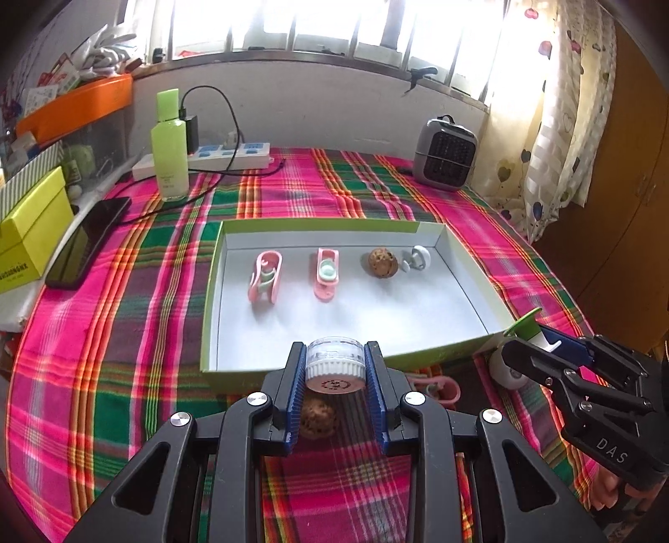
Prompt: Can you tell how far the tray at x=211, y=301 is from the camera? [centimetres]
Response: Close to 16.5 cm.

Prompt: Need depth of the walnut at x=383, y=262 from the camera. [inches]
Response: 9.0 in from the camera.

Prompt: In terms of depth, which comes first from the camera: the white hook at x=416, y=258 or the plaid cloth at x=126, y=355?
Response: The plaid cloth is closest.

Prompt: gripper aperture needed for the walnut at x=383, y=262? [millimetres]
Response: About 26 mm, judging by the image.

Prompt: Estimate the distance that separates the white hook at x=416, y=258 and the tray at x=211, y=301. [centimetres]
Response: Just about 19.2 cm.

